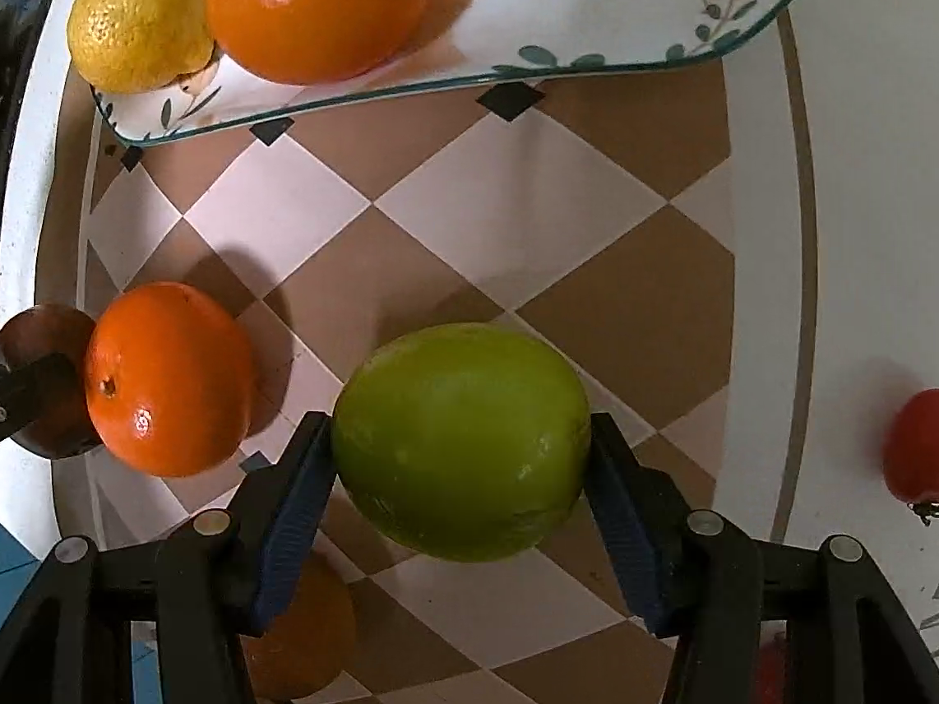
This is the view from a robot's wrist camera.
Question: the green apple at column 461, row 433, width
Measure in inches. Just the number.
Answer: 2.0

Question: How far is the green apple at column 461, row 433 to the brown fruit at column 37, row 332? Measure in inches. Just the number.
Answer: 6.0

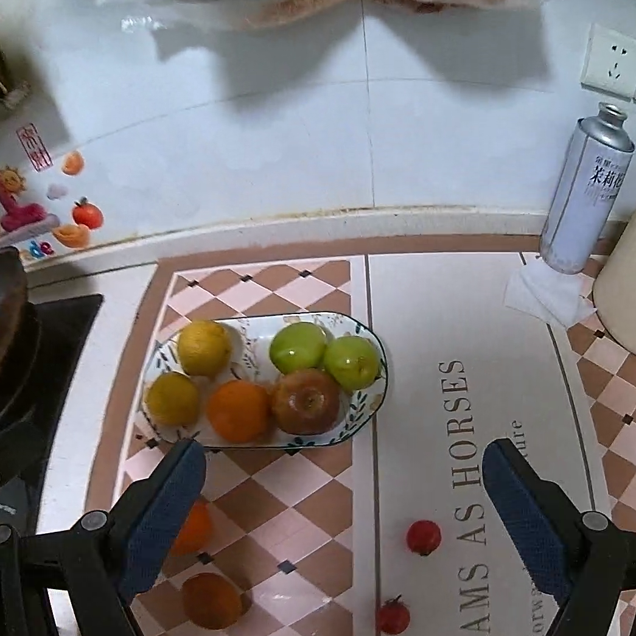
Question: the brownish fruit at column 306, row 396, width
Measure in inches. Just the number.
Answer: 2.3

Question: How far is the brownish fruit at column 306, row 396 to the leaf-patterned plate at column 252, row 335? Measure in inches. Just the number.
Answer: 5.5

